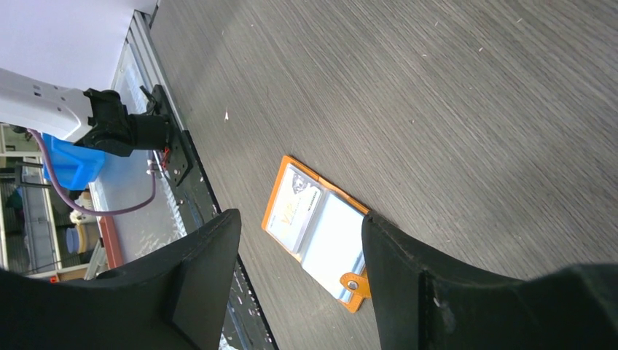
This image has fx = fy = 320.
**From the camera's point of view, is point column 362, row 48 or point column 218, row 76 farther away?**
point column 218, row 76

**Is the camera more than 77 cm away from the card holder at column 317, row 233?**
nope

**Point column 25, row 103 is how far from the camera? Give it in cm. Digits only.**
37.8

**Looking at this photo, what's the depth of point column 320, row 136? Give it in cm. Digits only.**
33.8

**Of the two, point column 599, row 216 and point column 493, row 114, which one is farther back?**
point column 493, row 114

